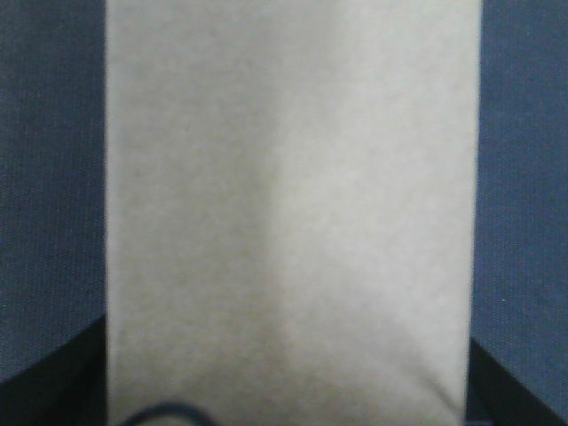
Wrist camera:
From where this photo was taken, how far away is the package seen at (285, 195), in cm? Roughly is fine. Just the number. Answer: 7
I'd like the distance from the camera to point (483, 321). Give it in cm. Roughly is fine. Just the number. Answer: 24
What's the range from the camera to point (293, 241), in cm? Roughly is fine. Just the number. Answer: 7
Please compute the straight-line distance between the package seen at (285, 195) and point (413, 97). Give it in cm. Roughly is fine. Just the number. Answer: 3
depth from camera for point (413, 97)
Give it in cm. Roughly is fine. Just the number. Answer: 7
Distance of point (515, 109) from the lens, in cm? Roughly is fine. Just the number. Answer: 25
